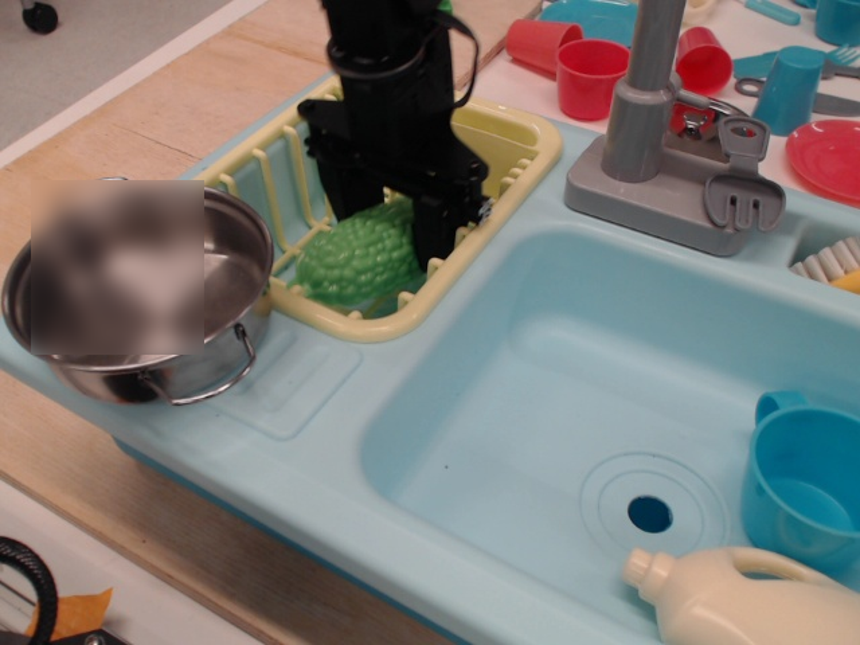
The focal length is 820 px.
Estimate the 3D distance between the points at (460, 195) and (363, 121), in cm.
5.2
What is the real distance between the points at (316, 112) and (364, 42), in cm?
6.3
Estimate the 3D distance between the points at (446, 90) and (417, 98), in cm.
2.4
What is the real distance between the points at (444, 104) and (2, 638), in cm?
26.5
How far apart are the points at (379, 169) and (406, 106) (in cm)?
4.4
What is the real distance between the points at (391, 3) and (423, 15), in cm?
1.5
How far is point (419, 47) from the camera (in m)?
0.320
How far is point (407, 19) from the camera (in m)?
0.312
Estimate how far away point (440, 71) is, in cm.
35.0
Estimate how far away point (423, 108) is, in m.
0.352
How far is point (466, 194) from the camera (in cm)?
35.5
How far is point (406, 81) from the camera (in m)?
0.331
